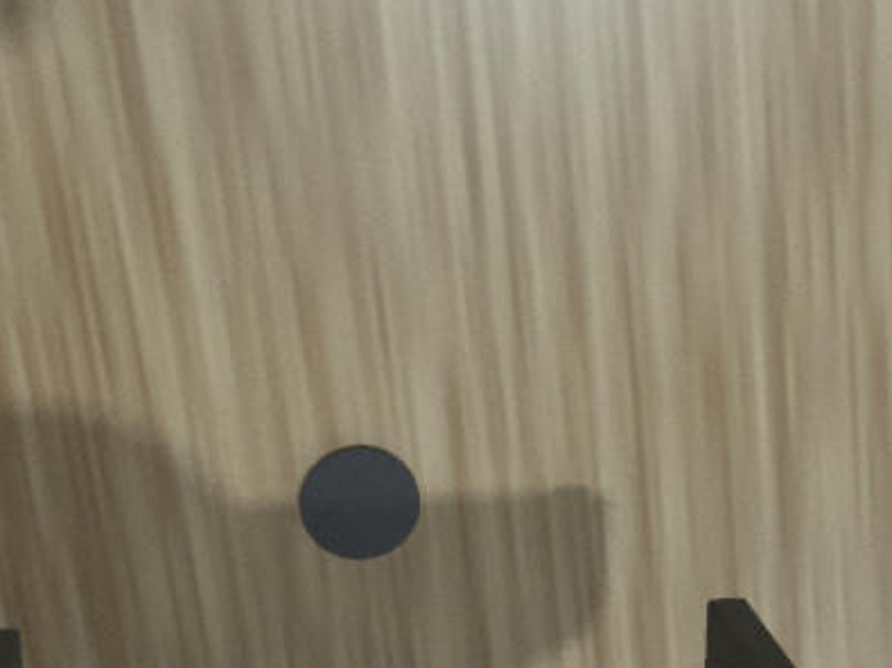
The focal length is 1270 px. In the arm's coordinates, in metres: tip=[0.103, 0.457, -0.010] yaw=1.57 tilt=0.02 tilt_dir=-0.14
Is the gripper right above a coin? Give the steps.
Coin: at (360, 502)
Spot straight below the gripper: (346, 509)
Gap right in the image: about 0.003 m
Gap up in the image: about 0.001 m
Image right, in the arm's axes = (cos(yaw), sin(yaw)) = (cos(1.57), sin(1.57)) = (0.001, 1.000)
Image up, in the arm's axes = (-sin(yaw), cos(yaw)) = (-1.000, 0.001)
Move = gap right * image right + gap up * image up = 0.003 * (0.001, 1.000) + 0.001 * (-1.000, 0.001) = (-0.001, 0.003) m
Target = tip + move = (0.103, 0.457) + (-0.001, 0.003) = (0.102, 0.460) m
Distance to move = sqrt((-0.001)^2 + 0.003^2) = 0.003 m
Lined up (within 0.02 m)? 0.003 < 0.02, so yes
